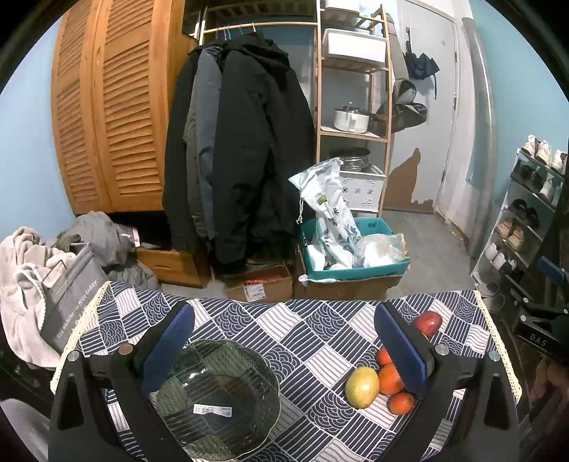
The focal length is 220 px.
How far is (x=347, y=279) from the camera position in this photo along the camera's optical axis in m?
0.646

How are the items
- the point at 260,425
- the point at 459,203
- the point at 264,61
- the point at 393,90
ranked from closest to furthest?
the point at 260,425 < the point at 264,61 < the point at 393,90 < the point at 459,203

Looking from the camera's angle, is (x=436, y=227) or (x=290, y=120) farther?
(x=436, y=227)

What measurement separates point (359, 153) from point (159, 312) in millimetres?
960

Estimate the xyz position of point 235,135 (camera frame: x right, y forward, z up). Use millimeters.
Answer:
(-131, 543, 285)

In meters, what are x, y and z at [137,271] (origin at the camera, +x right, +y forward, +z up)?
(-0.674, 0.842, -0.149)

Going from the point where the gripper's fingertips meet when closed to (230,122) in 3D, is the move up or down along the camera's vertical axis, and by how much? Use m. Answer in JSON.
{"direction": "up", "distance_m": 0.357}

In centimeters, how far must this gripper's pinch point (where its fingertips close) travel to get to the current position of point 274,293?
74.6

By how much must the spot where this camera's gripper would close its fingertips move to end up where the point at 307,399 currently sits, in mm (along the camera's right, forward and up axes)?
(43, 177, -246)

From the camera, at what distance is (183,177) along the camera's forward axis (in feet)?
2.002

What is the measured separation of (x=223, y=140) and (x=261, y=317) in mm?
467

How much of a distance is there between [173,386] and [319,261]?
0.561 m

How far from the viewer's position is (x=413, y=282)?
1058 mm

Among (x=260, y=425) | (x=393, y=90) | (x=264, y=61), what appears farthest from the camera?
(x=393, y=90)

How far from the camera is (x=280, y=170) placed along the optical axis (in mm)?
641

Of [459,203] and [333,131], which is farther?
[459,203]

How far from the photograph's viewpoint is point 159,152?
2.062ft

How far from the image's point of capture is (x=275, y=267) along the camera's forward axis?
93.3 centimetres

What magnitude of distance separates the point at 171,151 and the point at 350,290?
735 millimetres

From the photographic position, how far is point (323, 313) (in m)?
0.469

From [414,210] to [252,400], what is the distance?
198.8cm

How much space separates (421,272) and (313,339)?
1042 mm

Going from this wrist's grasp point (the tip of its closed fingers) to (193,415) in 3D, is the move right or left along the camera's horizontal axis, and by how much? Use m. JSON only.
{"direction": "left", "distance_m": 0.163}

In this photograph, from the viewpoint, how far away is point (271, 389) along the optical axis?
1.069 feet

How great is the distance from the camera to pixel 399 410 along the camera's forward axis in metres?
0.257

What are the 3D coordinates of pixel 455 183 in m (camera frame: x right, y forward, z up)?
(1.494, 1.412, 0.487)

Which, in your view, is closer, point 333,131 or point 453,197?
point 333,131
